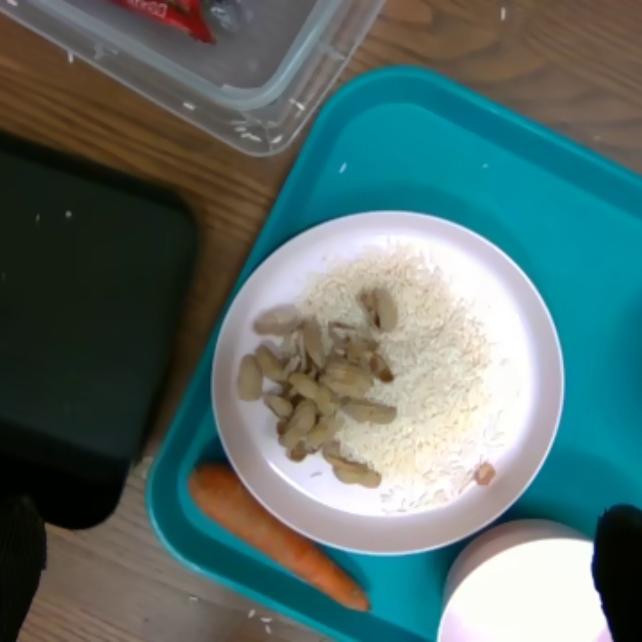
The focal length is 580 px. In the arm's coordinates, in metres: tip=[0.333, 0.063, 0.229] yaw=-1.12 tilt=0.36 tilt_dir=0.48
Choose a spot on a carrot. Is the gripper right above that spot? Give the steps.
Carrot: pixel (222, 496)
Where the gripper would land: (323, 350)
Error right in the picture ≈ -0.054 m
Error up in the picture ≈ -0.080 m
Picture right, in the arm's axes = (cos(yaw), sin(yaw)) = (cos(-1.12), sin(-1.12)) = (0.436, -0.900)
Picture up, in the arm's axes = (-sin(yaw), cos(yaw)) = (0.900, 0.436)
Move = error right × picture right + error up × picture up = -0.054 × (0.436, -0.900) + (-0.080) × (0.900, 0.436) = (-0.096, 0.014) m
Goal = tip + move = (0.333, 0.063) + (-0.096, 0.014) = (0.237, 0.077) m
Distance to move = √((-0.096)² + 0.014²) = 0.097 m
Lined up (within 0.02 m)? 0.097 ≥ 0.02, so no
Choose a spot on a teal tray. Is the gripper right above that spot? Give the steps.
Teal tray: pixel (637, 264)
Where the gripper would land: (323, 350)
Error right in the picture ≈ 0.171 m
Error up in the picture ≈ 0.046 m
Picture right, in the arm's axes = (cos(yaw), sin(yaw)) = (cos(-1.12), sin(-1.12)) = (0.436, -0.900)
Picture up, in the arm's axes = (-sin(yaw), cos(yaw)) = (0.900, 0.436)
Move = error right × picture right + error up × picture up = 0.171 × (0.436, -0.900) + 0.046 × (0.900, 0.436) = (0.116, -0.134) m
Goal = tip + move = (0.333, 0.063) + (0.116, -0.134) = (0.449, -0.071) m
Distance to move = √(0.116² + (-0.134)²) = 0.177 m
Lined up (within 0.02 m)? 0.177 ≥ 0.02, so no
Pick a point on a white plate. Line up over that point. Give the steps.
White plate: pixel (332, 510)
Where the gripper would land: (323, 350)
Error right in the picture ≈ 0.005 m
Error up in the picture ≈ -0.095 m
Picture right, in the arm's axes = (cos(yaw), sin(yaw)) = (cos(-1.12), sin(-1.12)) = (0.436, -0.900)
Picture up, in the arm's axes = (-sin(yaw), cos(yaw)) = (0.900, 0.436)
Move = error right × picture right + error up × picture up = 0.005 × (0.436, -0.900) + (-0.095) × (0.900, 0.436) = (-0.083, -0.046) m
Goal = tip + move = (0.333, 0.063) + (-0.083, -0.046) = (0.250, 0.017) m
Distance to move = √((-0.083)² + (-0.046)²) = 0.095 m
Lined up already (within 0.02 m)? 0.095 ≥ 0.02, so no
